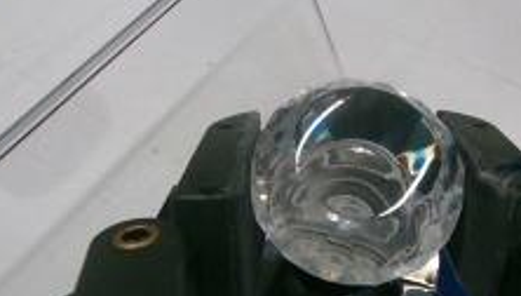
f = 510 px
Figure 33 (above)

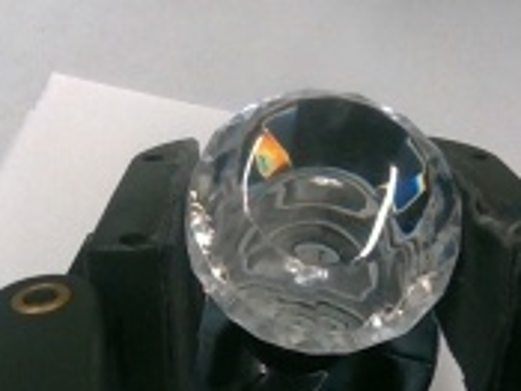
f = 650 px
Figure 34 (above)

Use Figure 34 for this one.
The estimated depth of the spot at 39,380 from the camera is 0.063 meters.
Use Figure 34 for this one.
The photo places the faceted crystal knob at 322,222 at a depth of 0.079 meters.
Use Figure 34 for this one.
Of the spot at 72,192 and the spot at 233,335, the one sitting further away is the spot at 72,192.
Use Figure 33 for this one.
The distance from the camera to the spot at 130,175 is 0.223 meters.
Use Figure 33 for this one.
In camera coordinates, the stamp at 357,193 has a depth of 0.079 meters.
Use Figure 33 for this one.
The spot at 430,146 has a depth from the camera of 0.080 meters.
